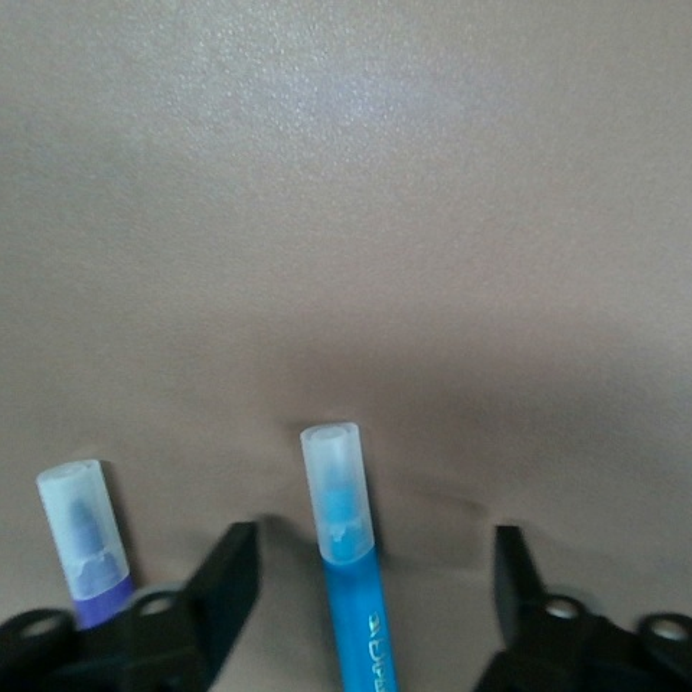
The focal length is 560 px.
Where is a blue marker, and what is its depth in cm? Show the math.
Position in the image: (332, 450)
Opposite edges: (324, 563), (376, 555)
Apparent size = √((376 - 324)² + (563 - 555)²) = 53 px
Real size ≈ 1.4 cm
Depth = focal length × real size / apparent size = 560 × 1.4 / 53 = 14.8 cm
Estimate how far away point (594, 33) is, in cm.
13.6
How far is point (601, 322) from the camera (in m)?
0.149
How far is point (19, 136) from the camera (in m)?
0.142
